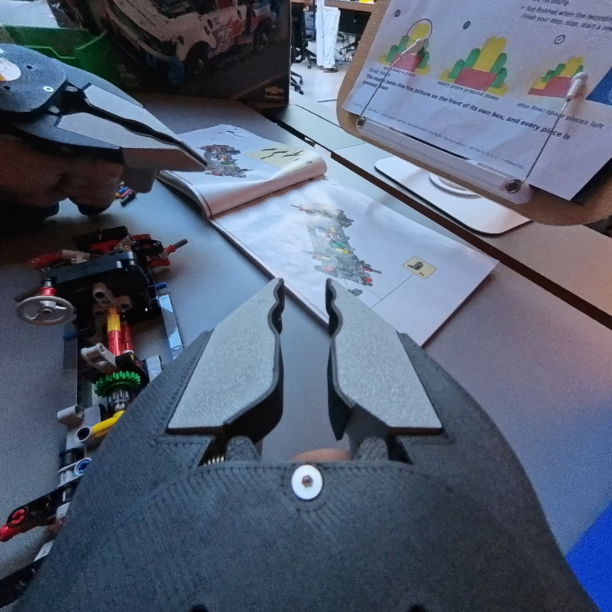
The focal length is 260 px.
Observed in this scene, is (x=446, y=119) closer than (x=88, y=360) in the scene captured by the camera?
No

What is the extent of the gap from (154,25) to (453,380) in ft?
2.664

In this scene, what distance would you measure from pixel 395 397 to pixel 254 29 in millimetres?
752

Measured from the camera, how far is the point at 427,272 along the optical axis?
26.0cm

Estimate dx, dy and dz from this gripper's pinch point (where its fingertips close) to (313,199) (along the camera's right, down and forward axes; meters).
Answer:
(0.011, -0.126, 0.183)

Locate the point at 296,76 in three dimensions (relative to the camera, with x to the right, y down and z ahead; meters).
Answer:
(-0.130, -3.057, 3.423)

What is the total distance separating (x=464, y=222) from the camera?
0.324 m

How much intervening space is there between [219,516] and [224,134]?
21.61 inches

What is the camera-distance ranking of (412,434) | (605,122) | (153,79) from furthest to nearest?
(153,79) → (605,122) → (412,434)

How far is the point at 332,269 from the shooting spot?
0.256 metres

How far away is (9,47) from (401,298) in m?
0.368

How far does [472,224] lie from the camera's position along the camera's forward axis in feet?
1.056

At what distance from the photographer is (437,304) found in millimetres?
234

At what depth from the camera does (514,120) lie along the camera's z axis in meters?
0.242

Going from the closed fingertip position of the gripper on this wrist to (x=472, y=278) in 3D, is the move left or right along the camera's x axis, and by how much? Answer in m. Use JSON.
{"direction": "right", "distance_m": 0.167}

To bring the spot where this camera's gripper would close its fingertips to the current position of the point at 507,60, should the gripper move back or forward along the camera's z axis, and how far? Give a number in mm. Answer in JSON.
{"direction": "forward", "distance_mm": 89}

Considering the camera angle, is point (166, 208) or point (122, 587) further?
point (166, 208)

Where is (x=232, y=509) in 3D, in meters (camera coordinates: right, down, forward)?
(-0.013, 0.037, 0.046)

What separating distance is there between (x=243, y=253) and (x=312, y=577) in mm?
256

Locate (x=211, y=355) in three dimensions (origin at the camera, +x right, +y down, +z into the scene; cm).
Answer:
(-3.1, 1.6, 8.4)

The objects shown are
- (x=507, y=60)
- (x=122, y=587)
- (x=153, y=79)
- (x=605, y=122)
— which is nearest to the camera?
(x=122, y=587)

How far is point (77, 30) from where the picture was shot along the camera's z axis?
18.62 inches

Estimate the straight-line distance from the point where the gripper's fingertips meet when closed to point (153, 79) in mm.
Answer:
743

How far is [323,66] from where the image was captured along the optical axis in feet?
13.029

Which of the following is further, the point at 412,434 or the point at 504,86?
the point at 504,86

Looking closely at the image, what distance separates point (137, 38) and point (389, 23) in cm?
54.7

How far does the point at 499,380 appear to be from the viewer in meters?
0.193
